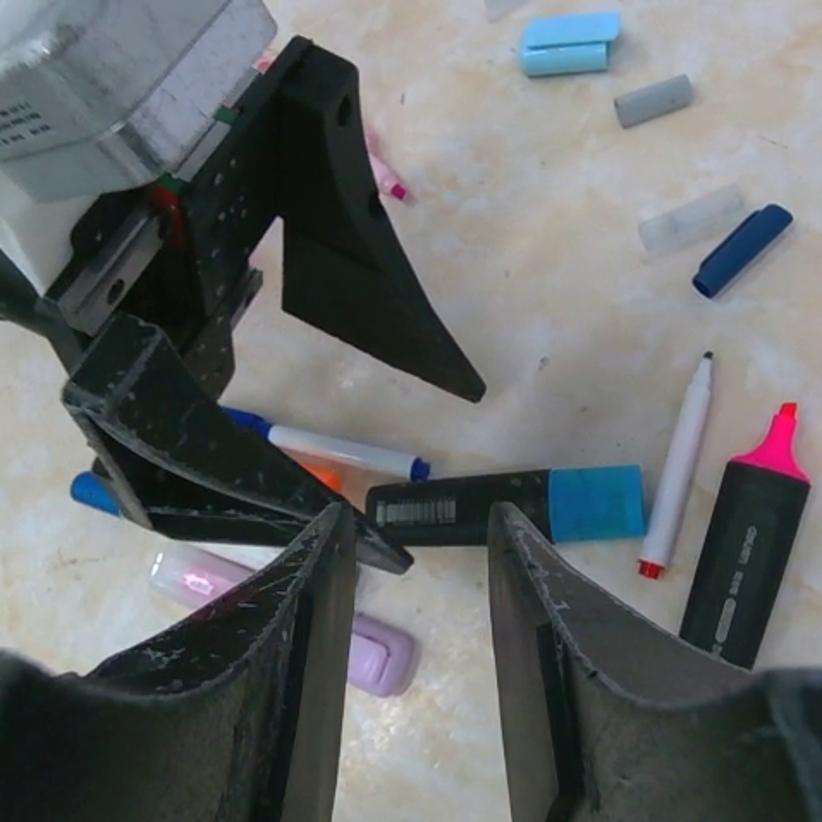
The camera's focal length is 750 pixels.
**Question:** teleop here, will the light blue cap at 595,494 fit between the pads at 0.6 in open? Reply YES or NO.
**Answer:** NO

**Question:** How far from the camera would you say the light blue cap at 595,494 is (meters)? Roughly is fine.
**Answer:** Roughly 0.26 m

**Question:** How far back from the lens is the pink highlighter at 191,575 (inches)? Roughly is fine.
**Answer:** Roughly 12 in

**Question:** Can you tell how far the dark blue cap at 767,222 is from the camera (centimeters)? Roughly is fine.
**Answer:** Roughly 28 cm

